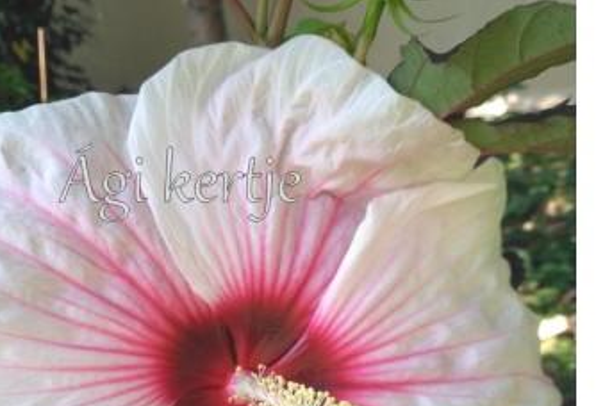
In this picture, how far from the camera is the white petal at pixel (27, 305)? 15.4 inches
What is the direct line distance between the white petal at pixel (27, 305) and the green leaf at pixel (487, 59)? 6.2 inches
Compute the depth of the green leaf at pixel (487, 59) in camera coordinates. 16.5 inches
